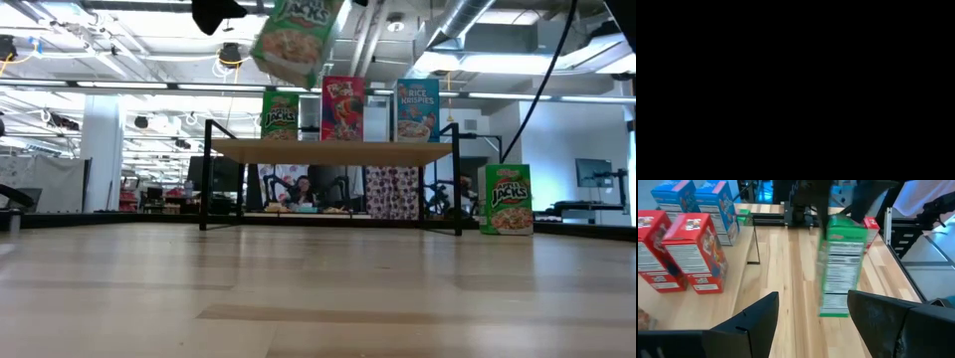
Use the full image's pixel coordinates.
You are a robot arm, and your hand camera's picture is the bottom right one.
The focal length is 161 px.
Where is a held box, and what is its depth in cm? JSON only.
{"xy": [841, 269], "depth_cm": 20.6}
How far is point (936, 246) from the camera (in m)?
2.305
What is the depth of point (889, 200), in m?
0.648
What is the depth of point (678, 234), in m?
0.209
